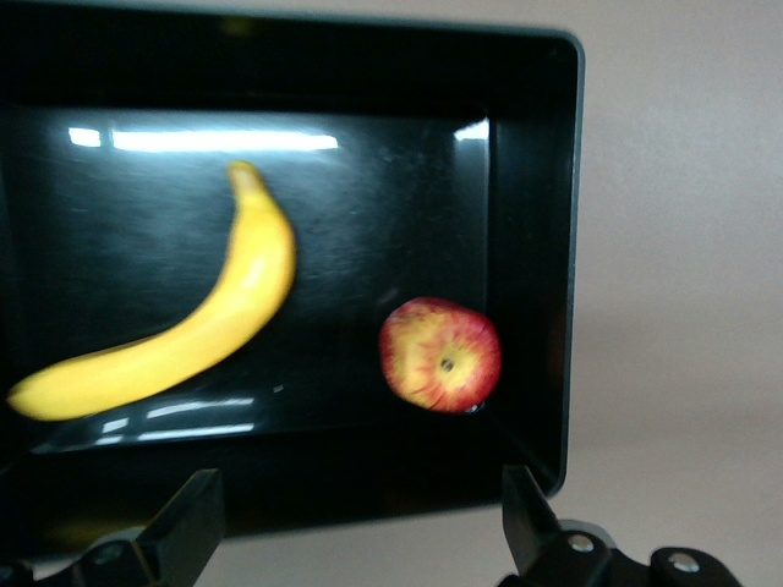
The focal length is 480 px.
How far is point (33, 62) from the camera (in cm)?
23.3
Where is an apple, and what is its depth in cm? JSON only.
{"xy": [438, 345], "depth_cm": 27.8}
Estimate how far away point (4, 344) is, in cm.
27.6
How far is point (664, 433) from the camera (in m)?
0.39
